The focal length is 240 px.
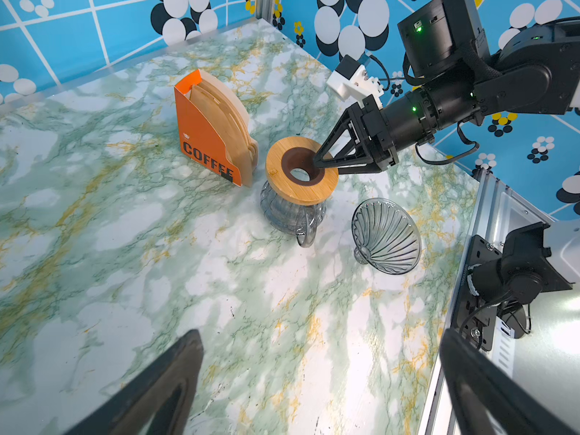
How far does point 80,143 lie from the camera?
1.301 ft

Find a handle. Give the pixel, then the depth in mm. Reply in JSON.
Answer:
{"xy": [309, 231], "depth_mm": 377}

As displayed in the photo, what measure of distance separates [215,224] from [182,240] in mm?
48

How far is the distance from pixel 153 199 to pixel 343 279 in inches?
12.05

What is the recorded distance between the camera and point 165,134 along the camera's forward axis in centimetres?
43.2

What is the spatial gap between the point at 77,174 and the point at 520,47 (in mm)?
538

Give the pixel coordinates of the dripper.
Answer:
(385, 235)

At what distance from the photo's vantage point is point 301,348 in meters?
0.333

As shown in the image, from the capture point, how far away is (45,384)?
0.934 feet

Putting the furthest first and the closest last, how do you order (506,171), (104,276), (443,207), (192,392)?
(506,171)
(443,207)
(104,276)
(192,392)

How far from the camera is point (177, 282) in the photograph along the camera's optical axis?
342 millimetres

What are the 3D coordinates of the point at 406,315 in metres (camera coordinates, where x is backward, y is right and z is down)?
(-0.376, 0.187, 0.145)

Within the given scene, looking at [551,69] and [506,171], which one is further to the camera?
[506,171]

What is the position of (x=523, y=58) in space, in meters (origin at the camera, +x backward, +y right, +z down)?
(-0.184, 0.207, -0.132)

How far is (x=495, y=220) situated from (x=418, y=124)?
1.352 feet

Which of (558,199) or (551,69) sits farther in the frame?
(558,199)

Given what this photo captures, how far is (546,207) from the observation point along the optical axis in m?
0.536

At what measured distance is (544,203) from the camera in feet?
1.752

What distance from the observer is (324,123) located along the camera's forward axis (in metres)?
0.523

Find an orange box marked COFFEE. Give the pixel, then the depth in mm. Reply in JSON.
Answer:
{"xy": [209, 135], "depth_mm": 352}
